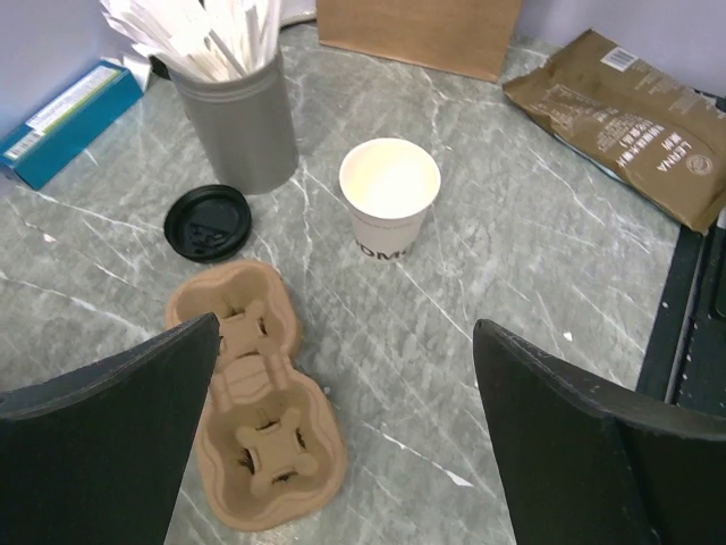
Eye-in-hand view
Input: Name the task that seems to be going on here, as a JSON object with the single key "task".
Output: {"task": "placing a paper cup into a drink carrier"}
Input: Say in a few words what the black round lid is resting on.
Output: the grey marbled countertop
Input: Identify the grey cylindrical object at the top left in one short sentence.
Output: It is a grey container holding white paper-wrapped sticks or straws.
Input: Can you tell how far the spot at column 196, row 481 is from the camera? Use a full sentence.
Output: From where the picture was taken, the spot at column 196, row 481 is about 0.38 m away.
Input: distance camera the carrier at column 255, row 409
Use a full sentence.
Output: From where the picture was taken, the carrier at column 255, row 409 is about 0.36 m away.
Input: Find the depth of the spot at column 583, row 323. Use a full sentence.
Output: From where the picture was taken, the spot at column 583, row 323 is about 0.45 m away.
